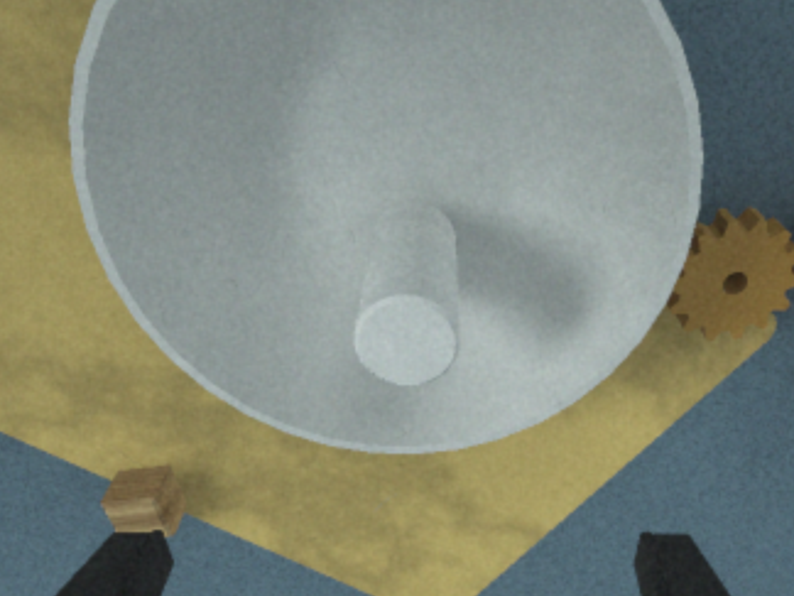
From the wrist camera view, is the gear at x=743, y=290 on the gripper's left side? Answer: no
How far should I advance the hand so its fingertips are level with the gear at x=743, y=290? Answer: approximately 127 mm
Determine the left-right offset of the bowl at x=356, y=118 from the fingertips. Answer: left 21 mm
